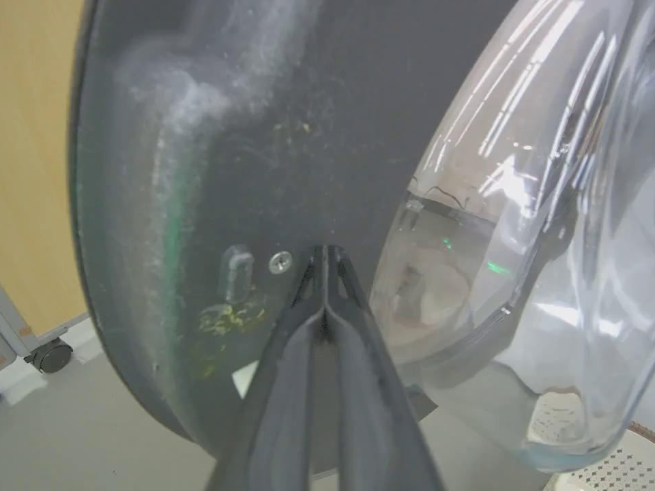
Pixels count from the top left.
> Does the gap between the lens and the surface at x=84, y=466 exceed 100cm? (Y/N)
N.
> Estimate how far from the lens the surface at x=139, y=423 is. Give it in centimeters.
59.9cm.
> does the surface at x=44, y=24 exceed 95cm in distance from the camera
(Y/N)
N.
> I'd like the distance from the camera to the surface at x=6, y=291. Give it in centimeters.
60.3cm.
> Tell me how far into the scene the surface at x=638, y=444 sits, measured from the camera. Give it in centimeters.
43.2cm.
> What is the true 3D distance from the surface at x=638, y=444 to the surface at x=139, y=423 (centimeters)?
78.5cm.
